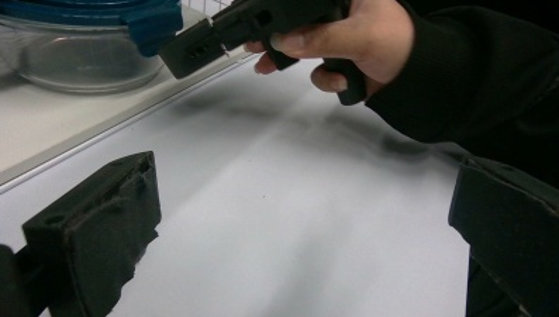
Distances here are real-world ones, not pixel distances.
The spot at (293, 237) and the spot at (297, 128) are 0.118m apart.
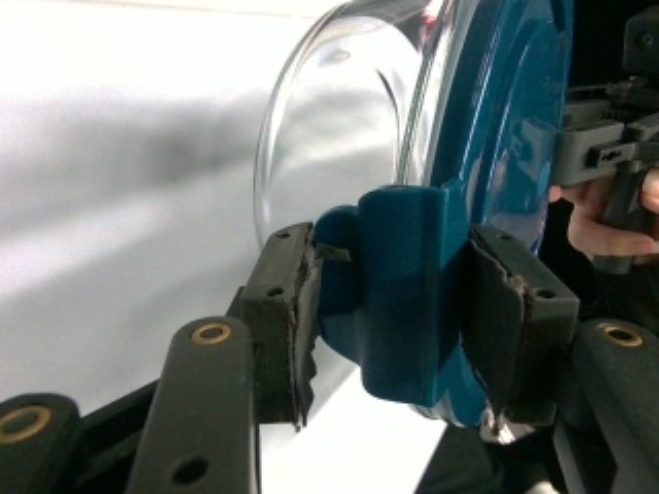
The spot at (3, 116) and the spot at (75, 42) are 0.052m apart.
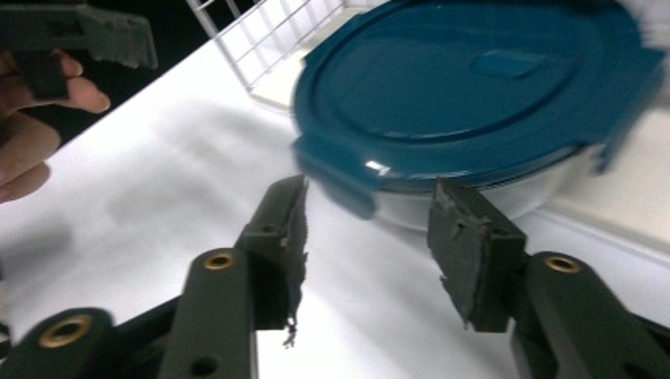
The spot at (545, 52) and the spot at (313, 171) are 0.112m apart.
